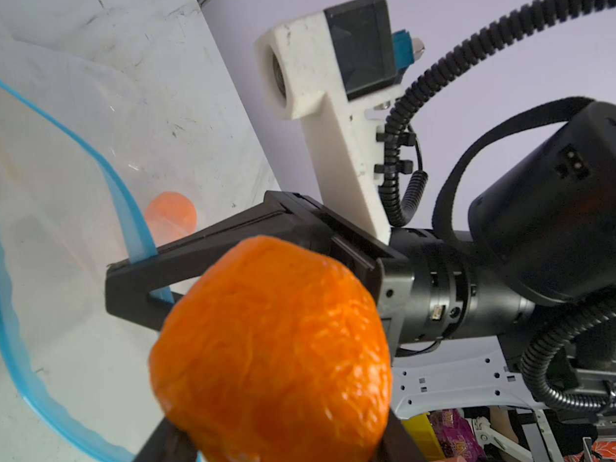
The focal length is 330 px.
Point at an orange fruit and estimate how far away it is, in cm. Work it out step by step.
Location: (271, 357)
Opposite edges: (195, 284), (370, 458)
Span in pixels = √((370 - 195)² + (458 - 284)²) = 247 px
Actual span ≈ 4.9 cm
Depth = focal length × actual span / span in pixels = 330 × 4.9 / 247 = 6.5 cm
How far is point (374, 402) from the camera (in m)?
0.066
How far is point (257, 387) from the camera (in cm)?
6.2
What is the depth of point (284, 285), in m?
0.070
